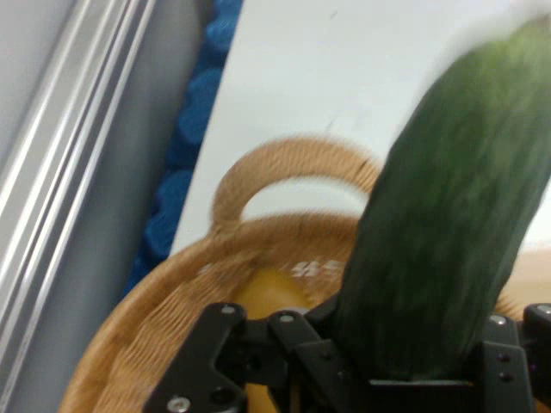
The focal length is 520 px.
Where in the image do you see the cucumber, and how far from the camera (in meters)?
(451, 249), 0.104 meters

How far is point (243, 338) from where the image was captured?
0.135m

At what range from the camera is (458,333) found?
0.111 m

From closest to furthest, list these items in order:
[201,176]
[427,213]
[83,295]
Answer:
[427,213]
[201,176]
[83,295]

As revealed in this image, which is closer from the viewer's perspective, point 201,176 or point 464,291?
point 464,291

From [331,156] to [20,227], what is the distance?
0.344m

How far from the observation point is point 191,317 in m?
0.320

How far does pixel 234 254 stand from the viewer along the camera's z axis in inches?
12.50

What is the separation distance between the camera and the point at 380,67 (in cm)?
45.3

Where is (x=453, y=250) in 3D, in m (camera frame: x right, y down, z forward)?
(0.035, 0.009, 0.104)

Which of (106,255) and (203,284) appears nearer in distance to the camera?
(203,284)

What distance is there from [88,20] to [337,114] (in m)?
0.301

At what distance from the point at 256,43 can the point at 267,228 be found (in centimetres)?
23.5

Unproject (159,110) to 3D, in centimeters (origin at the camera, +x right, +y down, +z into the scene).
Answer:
(-15.9, -13.0, 71.3)

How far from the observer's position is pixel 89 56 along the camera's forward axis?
54.1 cm

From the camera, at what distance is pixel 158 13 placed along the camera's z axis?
672 mm

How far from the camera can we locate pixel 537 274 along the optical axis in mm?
359
